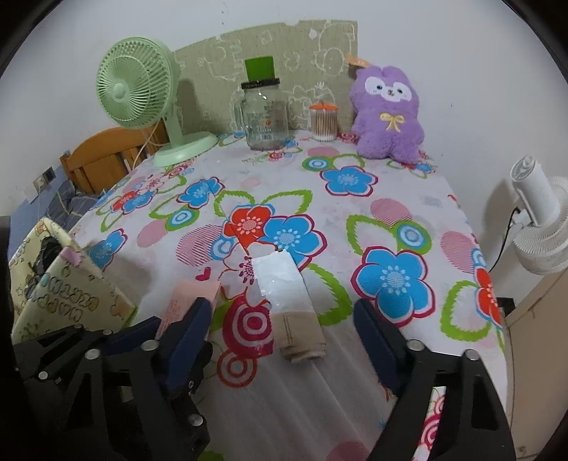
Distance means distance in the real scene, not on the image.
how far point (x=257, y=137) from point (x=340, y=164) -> Estimated: 0.166 m.
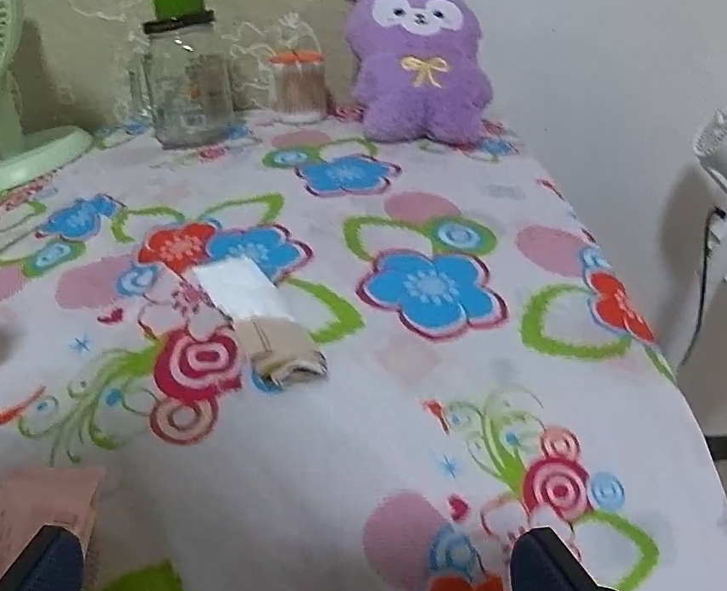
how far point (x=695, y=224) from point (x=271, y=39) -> Estimated: 0.656 m.
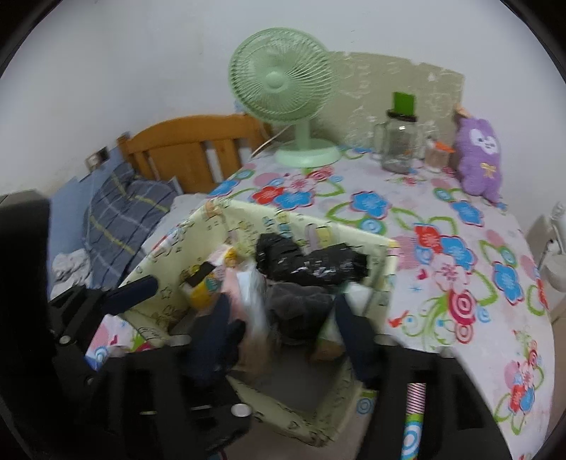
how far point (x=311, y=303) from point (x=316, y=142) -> Estimated: 0.509 m.
